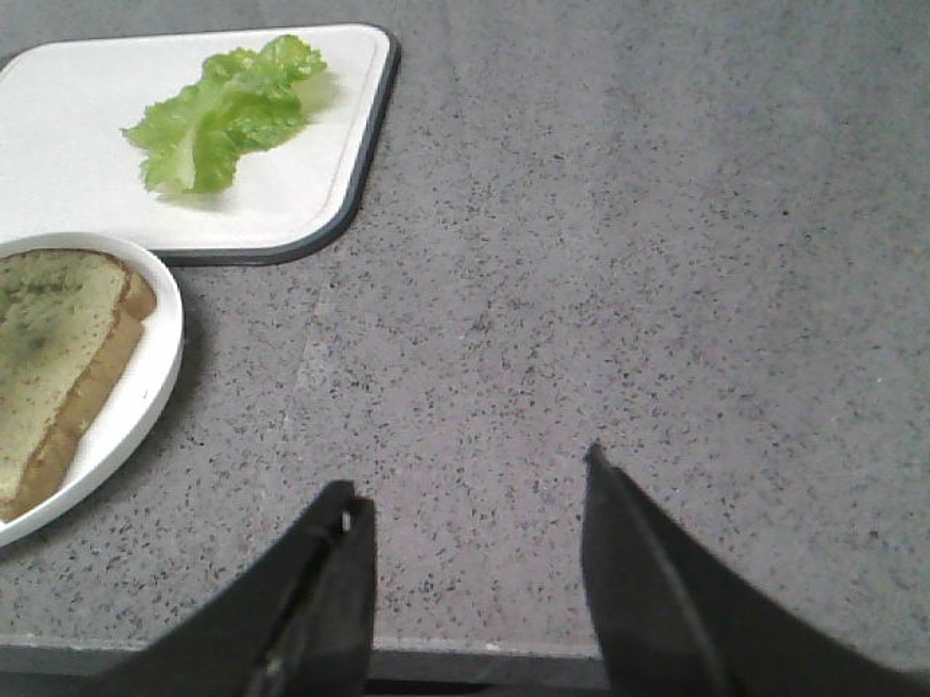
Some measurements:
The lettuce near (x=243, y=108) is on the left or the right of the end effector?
left
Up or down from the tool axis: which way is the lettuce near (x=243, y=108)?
up
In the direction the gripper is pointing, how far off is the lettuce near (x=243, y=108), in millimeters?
370
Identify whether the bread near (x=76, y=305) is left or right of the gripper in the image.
left
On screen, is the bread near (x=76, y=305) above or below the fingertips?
above
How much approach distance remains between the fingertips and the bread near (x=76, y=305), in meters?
0.229
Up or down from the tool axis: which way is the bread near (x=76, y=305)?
down
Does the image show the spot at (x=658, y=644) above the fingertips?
no
